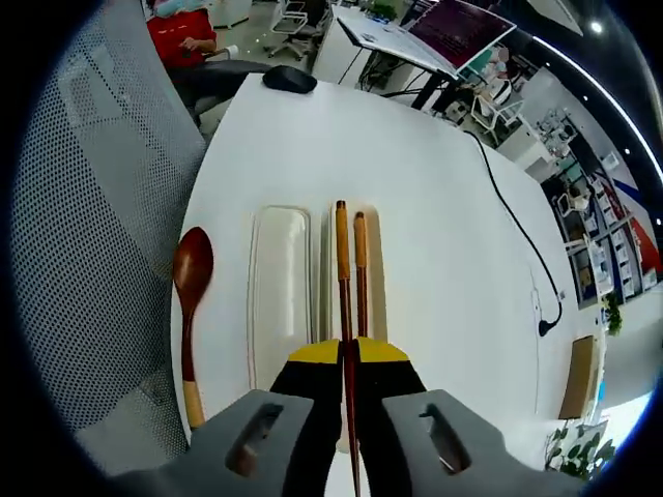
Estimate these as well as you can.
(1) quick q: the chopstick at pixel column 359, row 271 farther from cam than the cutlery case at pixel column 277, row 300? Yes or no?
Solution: yes
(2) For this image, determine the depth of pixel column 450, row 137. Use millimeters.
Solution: 438 millimeters
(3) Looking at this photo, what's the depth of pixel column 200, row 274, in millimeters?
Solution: 155 millimeters
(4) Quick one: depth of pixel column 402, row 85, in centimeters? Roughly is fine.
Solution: 160 centimeters
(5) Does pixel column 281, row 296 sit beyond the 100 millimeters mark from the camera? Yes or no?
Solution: yes
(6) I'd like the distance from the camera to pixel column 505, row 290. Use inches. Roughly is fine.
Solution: 12 inches
